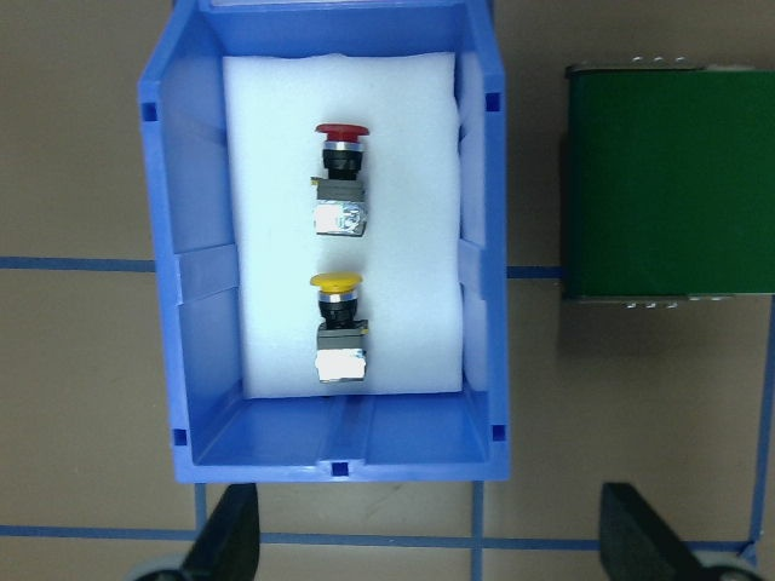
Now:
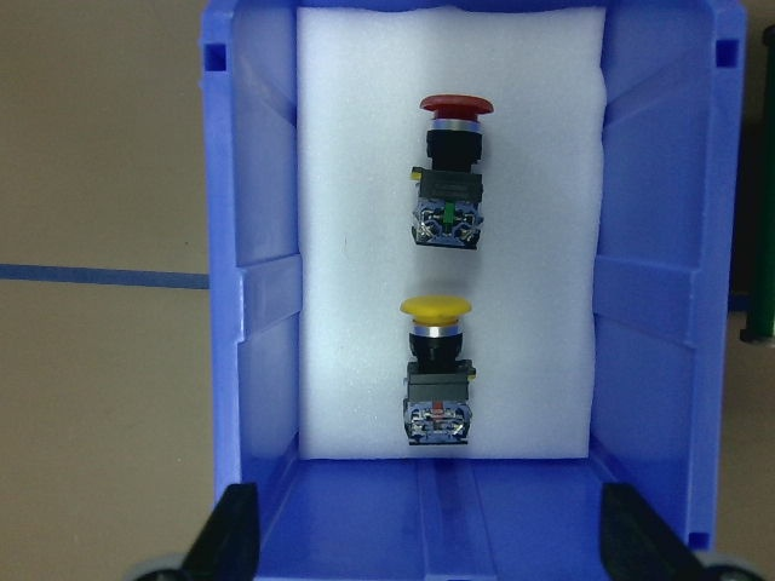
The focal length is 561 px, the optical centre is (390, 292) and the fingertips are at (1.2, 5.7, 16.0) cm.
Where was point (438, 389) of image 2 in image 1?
[339, 341]
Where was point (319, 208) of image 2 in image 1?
[246, 208]
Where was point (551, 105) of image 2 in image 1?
[418, 127]
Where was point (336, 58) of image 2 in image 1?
[253, 94]
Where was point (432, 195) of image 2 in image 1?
[327, 197]
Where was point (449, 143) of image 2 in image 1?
[338, 159]
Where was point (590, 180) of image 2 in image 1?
[450, 183]
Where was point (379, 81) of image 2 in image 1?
[287, 111]
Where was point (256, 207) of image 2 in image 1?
[189, 211]
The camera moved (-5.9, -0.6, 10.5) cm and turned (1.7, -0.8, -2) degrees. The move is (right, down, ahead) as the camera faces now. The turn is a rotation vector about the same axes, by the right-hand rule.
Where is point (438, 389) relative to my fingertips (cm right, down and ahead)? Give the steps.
Same point in image 1: (339, 341)
Lens distortion: small
With the camera's turn undone = (339, 341) rotated by (-1.7, 0.8, 2) degrees = (345, 356)
Parallax in x = 345 - 438 = -93 px
Pixels from centre = 345 - 390 = -45 px
Depth = (focal length * move right - pixels from centre * move ahead) / parallax = (561 * (-5.9) - (-45) * 10.5) / (-93) = (-3309.9 - (-472.5)) / (-93) = -2837.4 / (-93) = 30.5 cm
Right of the camera = (x - centre x) * depth / focal length = (438 - 390) * 30.5 / 561 = 2.6 cm
Down from the camera = (y - centre y) * depth / focal length = (389 - 292) * 30.5 / 561 = 5.3 cm
From the fingertips = (right, down, depth) - fingertips = (2.6, 5.3, 30.5) - (1.2, 5.7, 16.0) = (1.4, -0.4, 14.5) cm
Between the fingers? no
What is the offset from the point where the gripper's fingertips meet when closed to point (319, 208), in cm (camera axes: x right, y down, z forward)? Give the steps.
Same point in image 1: (246, 208)
Lens distortion: small
With the camera's turn undone = (246, 208) rotated by (-1.7, 0.8, 2) degrees = (258, 220)
Parallax in x = 258 - 319 = -61 px
Pixels from centre = 258 - 390 = -132 px
Depth = (focal length * move right - pixels from centre * move ahead) / parallax = (561 * (-5.9) - (-132) * 10.5) / (-61) = (-3309.9 - (-1386)) / (-61) = -1923.9 / (-61) = 31.5 cm
Right of the camera = (x - centre x) * depth / focal length = (319 - 390) * 31.5 / 561 = -4.0 cm
Down from the camera = (y - centre y) * depth / focal length = (208 - 292) * 31.5 / 561 = -4.7 cm
From the fingertips = (right, down, depth) - fingertips = (-4.0, -4.7, 31.5) - (1.2, 5.7, 16.0) = (-5.2, -10.4, 15.5) cm
Between the fingers? no
